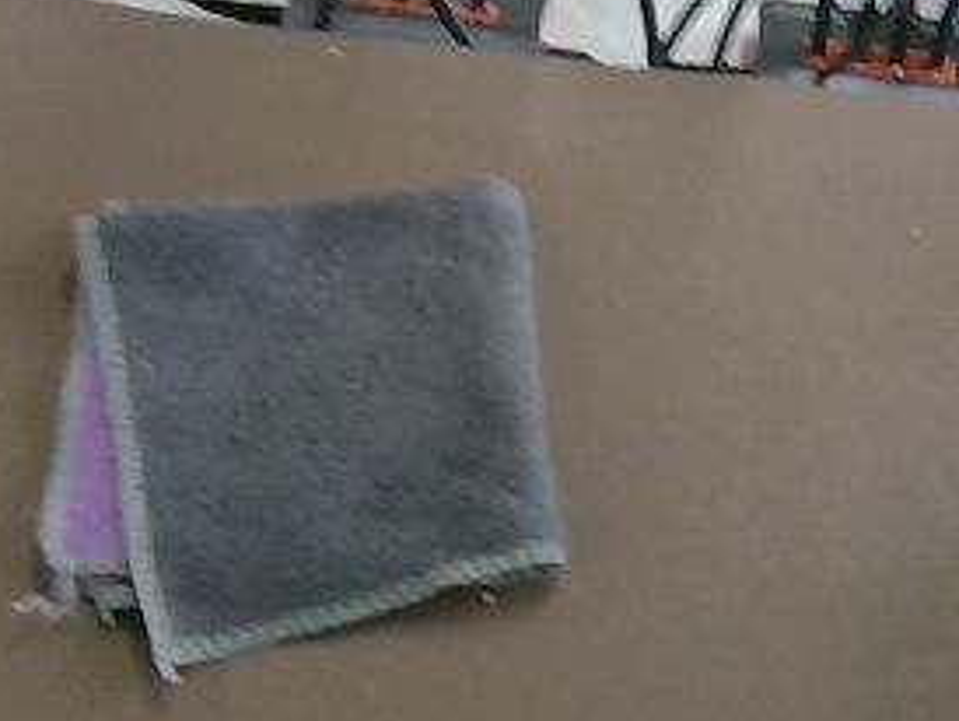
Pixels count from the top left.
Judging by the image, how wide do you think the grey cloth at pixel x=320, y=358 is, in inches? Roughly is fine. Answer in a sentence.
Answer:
From the image, the width of the grey cloth at pixel x=320, y=358 is estimated at 4 in.
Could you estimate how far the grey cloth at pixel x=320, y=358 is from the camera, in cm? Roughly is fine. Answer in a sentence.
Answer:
The z-distance from the camera to the grey cloth at pixel x=320, y=358 is 43 cm.
